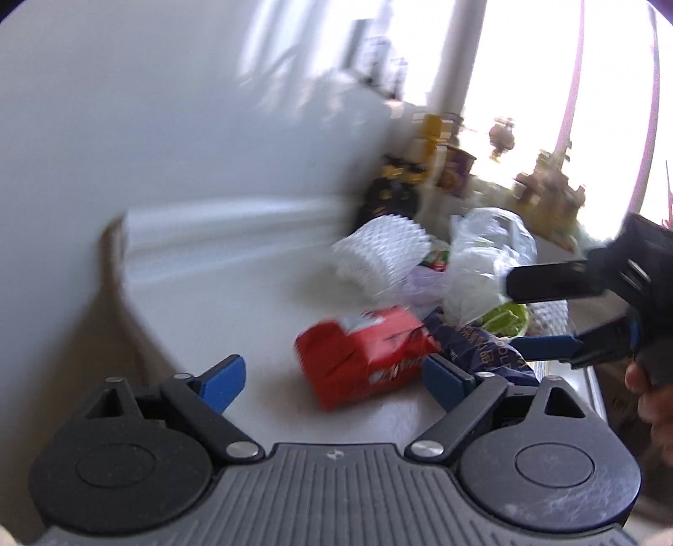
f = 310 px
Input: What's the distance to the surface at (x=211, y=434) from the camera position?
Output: 6 cm.
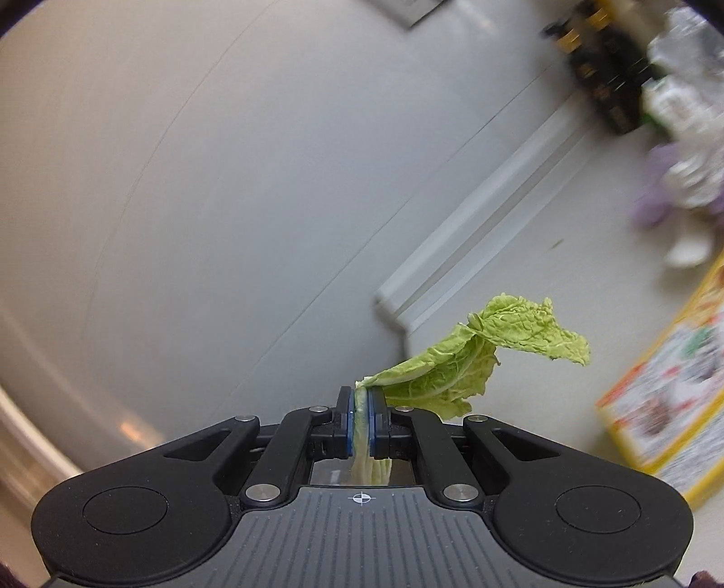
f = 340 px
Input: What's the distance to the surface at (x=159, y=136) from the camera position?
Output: 32 cm.
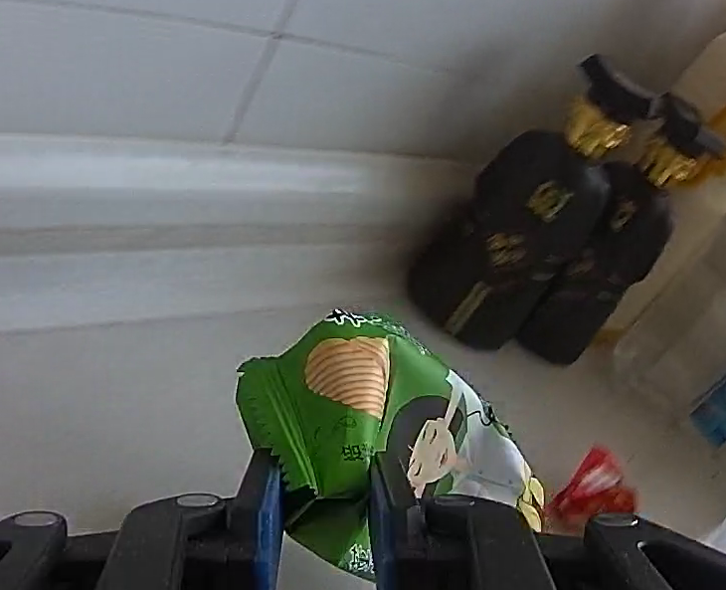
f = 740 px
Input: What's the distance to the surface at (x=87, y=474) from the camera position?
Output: 20 cm.
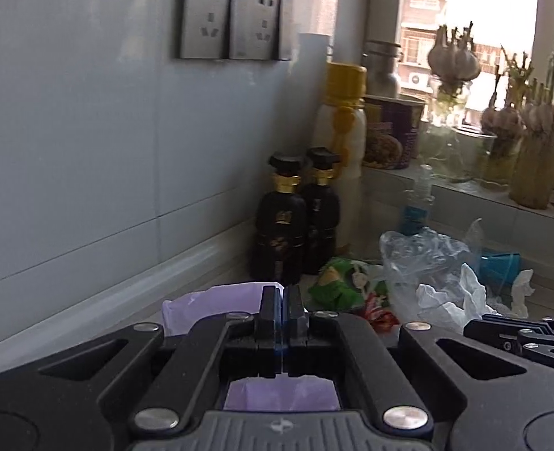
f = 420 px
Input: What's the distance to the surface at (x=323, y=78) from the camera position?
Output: 51 cm.
